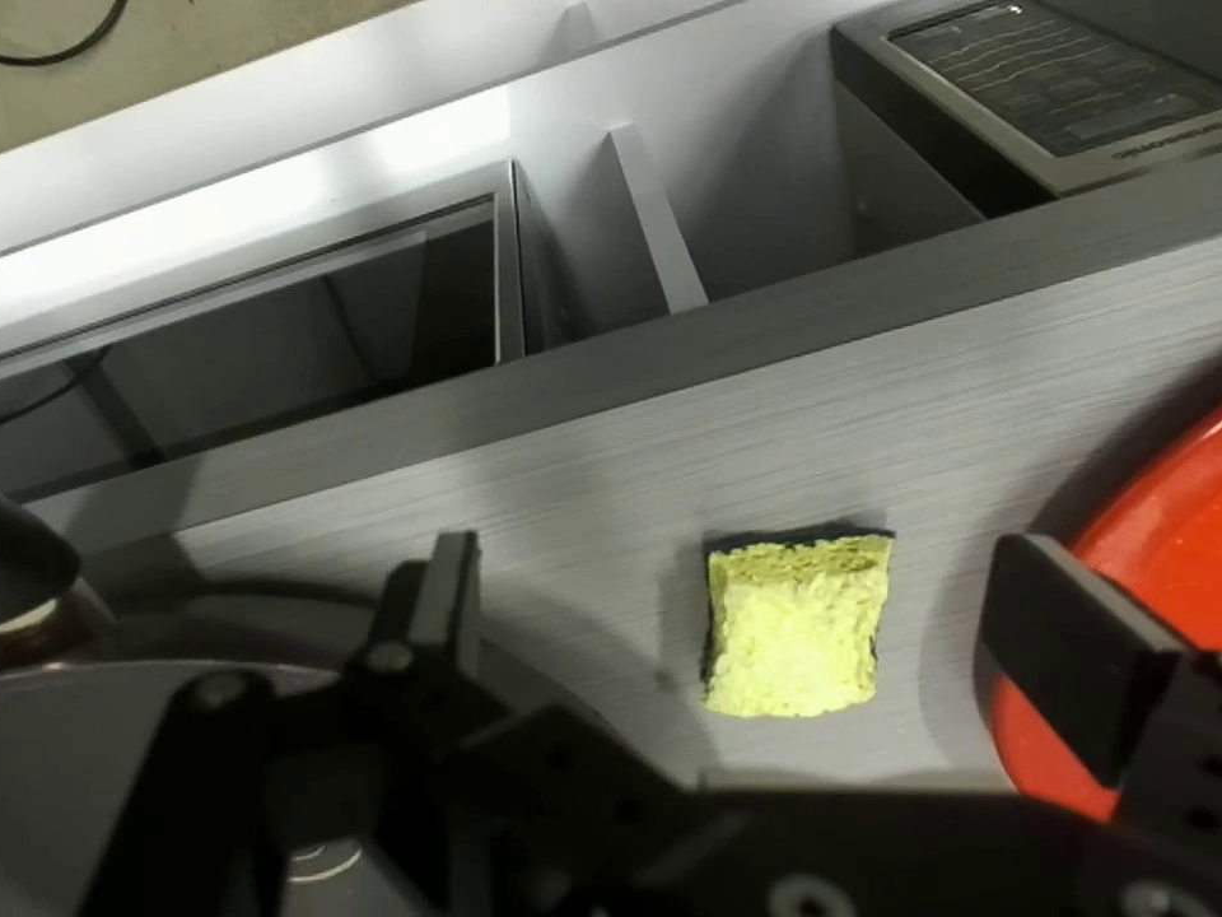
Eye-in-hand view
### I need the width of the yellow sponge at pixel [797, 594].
49 mm

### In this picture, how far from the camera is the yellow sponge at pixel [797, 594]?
268 mm

